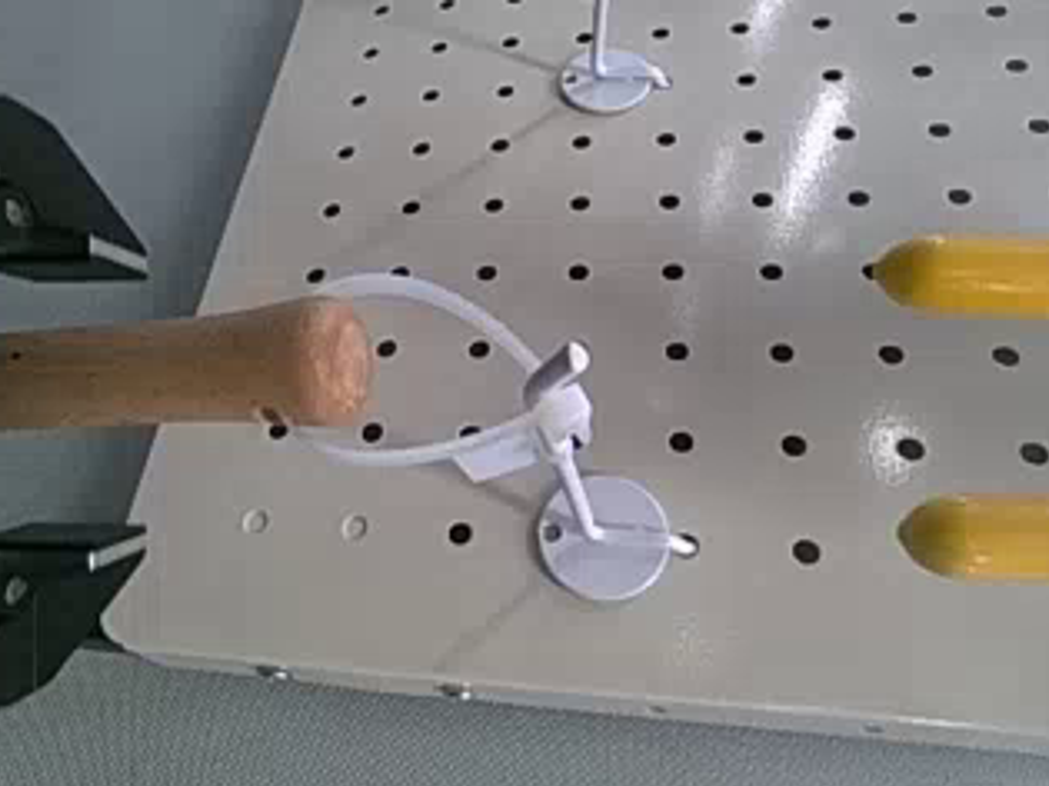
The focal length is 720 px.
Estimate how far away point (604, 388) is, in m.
0.207
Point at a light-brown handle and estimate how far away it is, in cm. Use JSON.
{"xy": [271, 361], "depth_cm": 10.3}
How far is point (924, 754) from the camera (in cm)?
18.1
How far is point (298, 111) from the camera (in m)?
0.286
